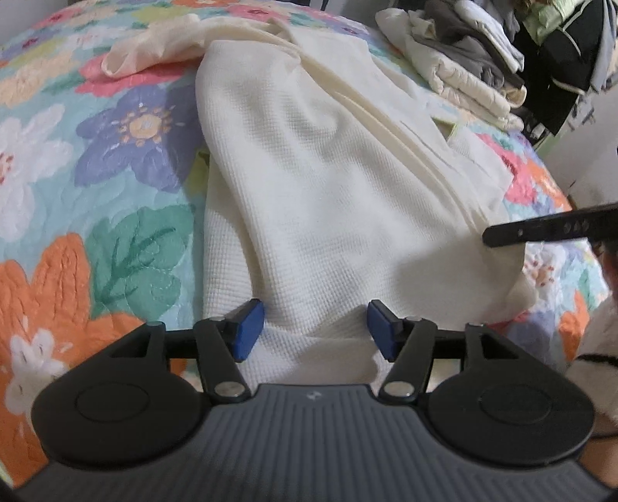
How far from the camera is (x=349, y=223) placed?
187 millimetres

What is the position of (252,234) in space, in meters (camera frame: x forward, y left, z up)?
(0.157, 0.033, 0.004)

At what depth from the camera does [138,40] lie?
0.709 ft

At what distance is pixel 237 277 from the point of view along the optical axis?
0.153 m

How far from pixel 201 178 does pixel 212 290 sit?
0.093 metres

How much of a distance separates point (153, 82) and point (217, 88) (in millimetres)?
133

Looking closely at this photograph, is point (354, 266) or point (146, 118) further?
point (146, 118)

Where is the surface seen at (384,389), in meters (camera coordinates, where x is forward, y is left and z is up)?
(0.060, -0.017, -0.035)

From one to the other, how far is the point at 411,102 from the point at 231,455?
41.3 centimetres

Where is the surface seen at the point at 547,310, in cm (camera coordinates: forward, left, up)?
(23.2, -25.8, -7.6)

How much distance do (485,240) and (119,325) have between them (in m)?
0.272

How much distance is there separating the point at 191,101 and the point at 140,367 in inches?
10.11

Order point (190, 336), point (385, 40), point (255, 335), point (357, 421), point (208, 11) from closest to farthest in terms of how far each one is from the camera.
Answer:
point (357, 421) → point (190, 336) → point (255, 335) → point (208, 11) → point (385, 40)

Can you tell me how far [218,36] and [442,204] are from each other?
0.868 ft

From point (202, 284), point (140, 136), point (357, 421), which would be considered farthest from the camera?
point (140, 136)

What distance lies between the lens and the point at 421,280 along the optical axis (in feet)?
0.613

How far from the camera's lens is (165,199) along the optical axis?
0.180 m

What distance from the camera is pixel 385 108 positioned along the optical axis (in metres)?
0.306

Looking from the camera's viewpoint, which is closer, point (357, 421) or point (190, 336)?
point (357, 421)

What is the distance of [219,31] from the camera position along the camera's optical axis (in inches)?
8.70

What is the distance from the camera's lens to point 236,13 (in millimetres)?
452

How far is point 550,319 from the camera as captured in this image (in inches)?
8.90

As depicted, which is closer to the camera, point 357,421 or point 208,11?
point 357,421
